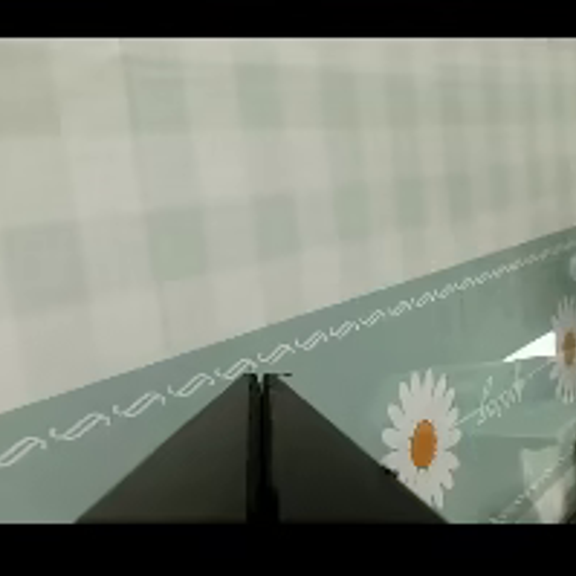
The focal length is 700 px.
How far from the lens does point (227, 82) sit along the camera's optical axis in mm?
402

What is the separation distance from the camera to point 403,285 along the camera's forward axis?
0.536 m

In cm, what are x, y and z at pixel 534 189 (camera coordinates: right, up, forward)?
(24.7, 9.9, 70.6)

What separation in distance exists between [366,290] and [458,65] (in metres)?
0.232

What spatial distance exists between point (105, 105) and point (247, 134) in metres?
0.097

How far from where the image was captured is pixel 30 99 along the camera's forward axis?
0.313 m

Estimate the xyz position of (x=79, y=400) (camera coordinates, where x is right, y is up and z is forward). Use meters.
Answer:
(-0.100, -0.054, 0.331)

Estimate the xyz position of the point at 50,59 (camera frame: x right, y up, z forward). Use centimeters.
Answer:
(-11.0, 10.6, 32.1)

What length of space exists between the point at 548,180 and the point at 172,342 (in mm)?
511

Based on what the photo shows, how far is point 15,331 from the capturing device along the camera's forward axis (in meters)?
0.308

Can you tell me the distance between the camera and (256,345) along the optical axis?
41.9 cm

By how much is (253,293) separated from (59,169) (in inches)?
5.54

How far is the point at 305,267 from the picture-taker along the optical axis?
0.452 meters

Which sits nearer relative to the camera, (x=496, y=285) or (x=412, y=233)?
(x=412, y=233)

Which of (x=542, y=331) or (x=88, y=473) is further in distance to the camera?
(x=542, y=331)

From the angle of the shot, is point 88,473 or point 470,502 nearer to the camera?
point 88,473

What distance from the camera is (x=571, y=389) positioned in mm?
780

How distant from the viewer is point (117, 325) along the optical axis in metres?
0.347

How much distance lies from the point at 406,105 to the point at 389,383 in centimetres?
21.3

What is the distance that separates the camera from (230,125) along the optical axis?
40.4cm

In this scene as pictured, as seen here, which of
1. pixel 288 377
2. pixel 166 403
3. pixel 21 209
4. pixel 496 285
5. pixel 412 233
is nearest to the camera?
pixel 21 209

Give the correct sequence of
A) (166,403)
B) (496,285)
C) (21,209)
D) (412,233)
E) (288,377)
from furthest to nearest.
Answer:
(496,285), (412,233), (288,377), (166,403), (21,209)

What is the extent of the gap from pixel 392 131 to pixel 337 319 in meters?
0.154
